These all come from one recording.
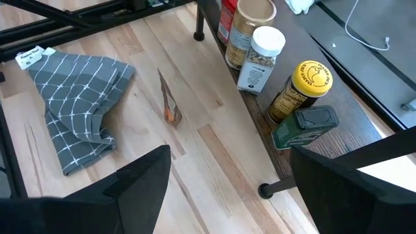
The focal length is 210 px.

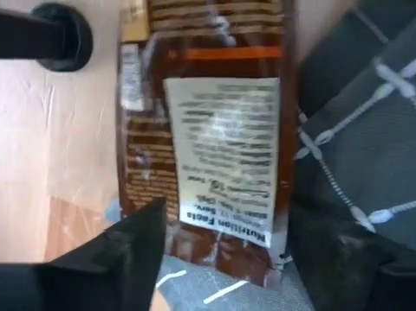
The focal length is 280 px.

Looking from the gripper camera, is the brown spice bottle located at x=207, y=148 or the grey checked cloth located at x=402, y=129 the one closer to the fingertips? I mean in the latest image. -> The brown spice bottle.
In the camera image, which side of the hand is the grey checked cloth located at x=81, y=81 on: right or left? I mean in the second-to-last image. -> Left.
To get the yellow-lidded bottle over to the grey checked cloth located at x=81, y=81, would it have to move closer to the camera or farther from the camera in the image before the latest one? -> Farther.
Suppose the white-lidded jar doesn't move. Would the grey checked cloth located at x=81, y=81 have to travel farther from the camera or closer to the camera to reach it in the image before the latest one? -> Closer.
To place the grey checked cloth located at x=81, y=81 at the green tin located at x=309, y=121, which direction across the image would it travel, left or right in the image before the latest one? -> Right.
